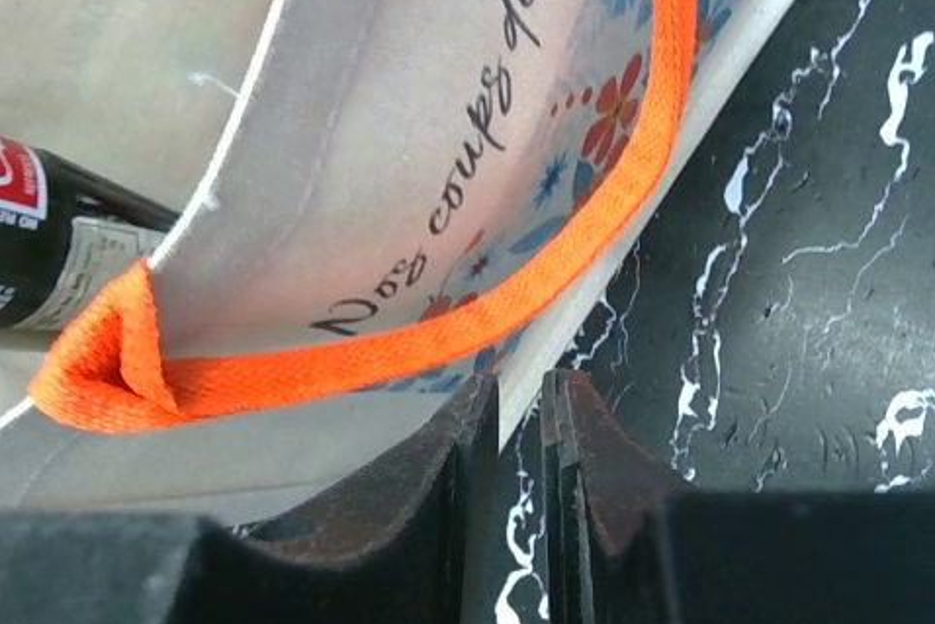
From the wrist camera, does the orange handle show up left or right of the gripper?
left
How big is the sideways gap from the hand to the Coca-Cola bottle, and which way? (Unit: mm) Use signs: + is right.
-148
Forward gap along the gripper's pointing direction between gripper tips and the Coca-Cola bottle? (Unit: mm)
80
